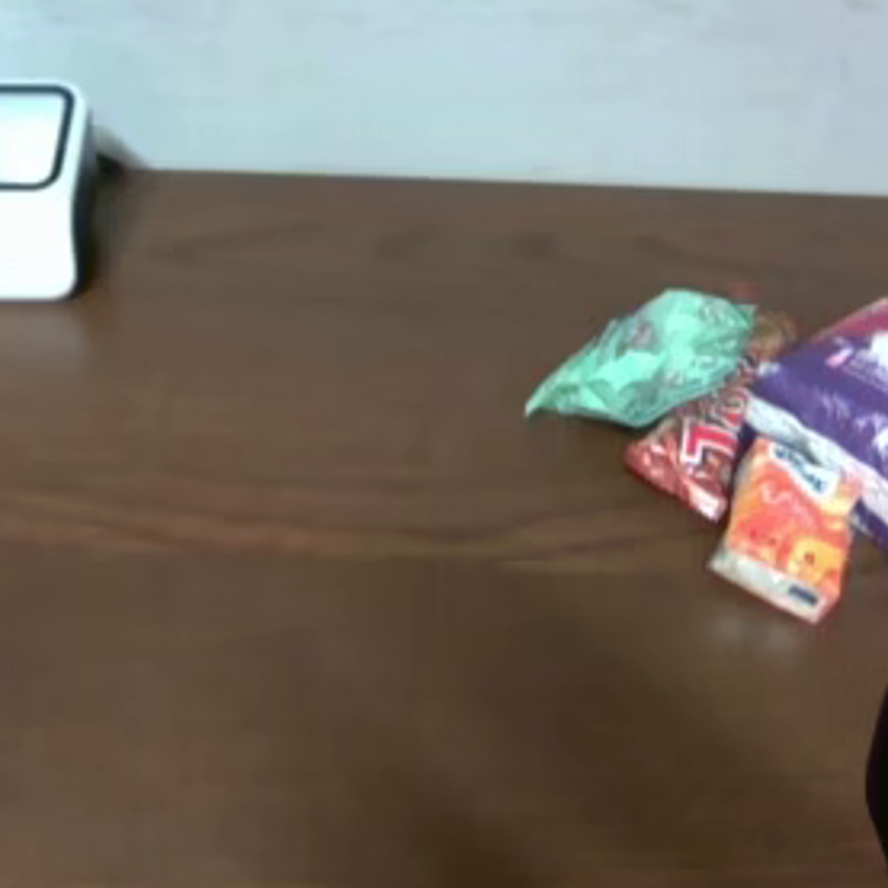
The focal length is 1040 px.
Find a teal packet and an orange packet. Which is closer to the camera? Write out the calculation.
Teal packet: pixel (658, 360), depth ≈ 51.4 cm
Orange packet: pixel (780, 559), depth ≈ 43.8 cm
Compare the depths: 43.8 < 51.4
Closer to the camera: orange packet
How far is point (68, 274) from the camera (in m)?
0.606
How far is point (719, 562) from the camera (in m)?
0.453
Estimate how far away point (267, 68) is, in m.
0.688
